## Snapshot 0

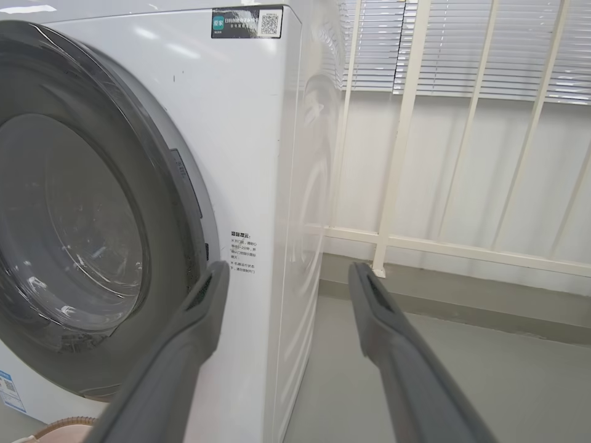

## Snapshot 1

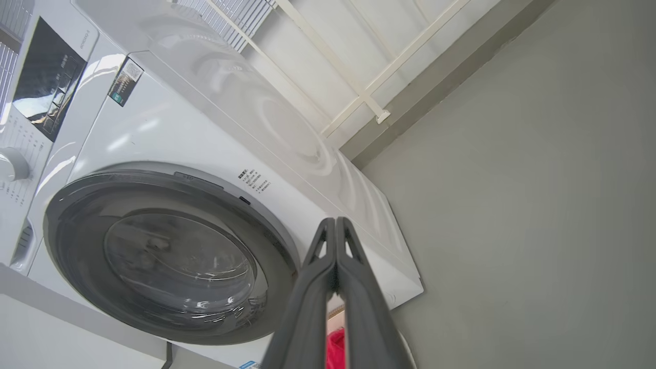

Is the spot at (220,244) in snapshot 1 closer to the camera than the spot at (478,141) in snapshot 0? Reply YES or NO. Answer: YES
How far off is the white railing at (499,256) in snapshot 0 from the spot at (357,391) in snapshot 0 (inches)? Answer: 31.1 inches
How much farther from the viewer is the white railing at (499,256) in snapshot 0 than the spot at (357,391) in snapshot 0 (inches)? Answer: 15.7 inches
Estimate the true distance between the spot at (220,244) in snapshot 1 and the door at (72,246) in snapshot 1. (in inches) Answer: 10.1 inches
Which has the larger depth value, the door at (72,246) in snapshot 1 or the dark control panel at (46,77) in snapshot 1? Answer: The door
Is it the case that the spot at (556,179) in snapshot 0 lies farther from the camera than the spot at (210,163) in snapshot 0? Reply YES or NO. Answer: YES
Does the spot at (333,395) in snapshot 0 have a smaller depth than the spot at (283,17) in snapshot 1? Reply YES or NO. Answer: YES
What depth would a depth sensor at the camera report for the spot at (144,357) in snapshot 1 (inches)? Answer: 60.5 inches
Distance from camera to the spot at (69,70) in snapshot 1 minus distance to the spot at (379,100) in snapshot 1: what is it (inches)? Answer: -42.2 inches
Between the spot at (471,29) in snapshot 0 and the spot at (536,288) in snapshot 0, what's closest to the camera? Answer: The spot at (471,29) in snapshot 0
